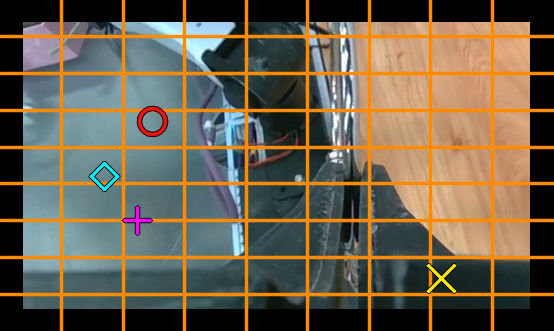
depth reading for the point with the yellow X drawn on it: 3 centimeters
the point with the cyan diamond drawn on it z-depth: 66 centimeters
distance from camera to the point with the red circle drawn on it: 67 centimeters
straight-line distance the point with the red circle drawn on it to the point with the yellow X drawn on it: 66 centimeters
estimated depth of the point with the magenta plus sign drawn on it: 62 centimeters
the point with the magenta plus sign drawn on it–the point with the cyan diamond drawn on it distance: 9 centimeters
